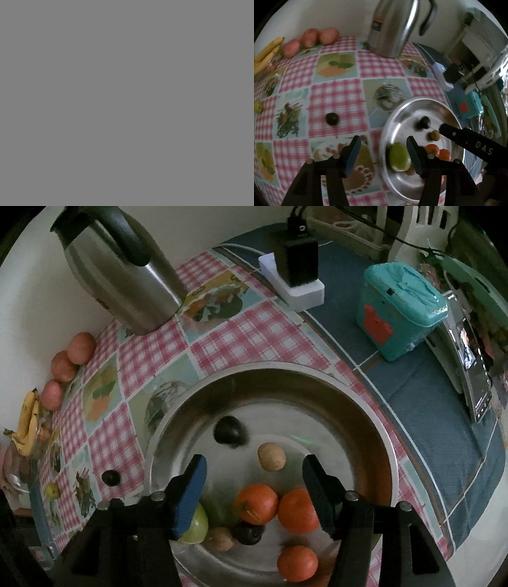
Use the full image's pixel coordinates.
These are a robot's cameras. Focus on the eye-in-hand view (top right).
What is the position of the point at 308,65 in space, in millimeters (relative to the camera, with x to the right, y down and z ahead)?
(-209, -132, 194)

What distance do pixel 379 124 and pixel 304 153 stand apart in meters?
0.163

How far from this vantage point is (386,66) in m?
0.249

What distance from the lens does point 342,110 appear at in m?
0.180

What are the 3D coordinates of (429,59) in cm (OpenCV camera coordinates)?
(20.0, -22.6, 33.9)

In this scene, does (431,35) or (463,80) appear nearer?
(431,35)

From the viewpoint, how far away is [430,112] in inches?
8.62

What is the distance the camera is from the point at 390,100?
0.213 meters

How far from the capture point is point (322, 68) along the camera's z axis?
0.200 metres

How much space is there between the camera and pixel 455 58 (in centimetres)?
41.5

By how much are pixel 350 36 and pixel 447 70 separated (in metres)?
0.382

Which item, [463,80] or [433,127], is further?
[463,80]

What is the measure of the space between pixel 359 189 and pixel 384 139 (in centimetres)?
11.0

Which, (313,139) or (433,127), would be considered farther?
(433,127)

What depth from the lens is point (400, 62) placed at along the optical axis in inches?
10.83

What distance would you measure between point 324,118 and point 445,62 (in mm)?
581

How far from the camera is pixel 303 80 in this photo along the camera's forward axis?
0.176 metres
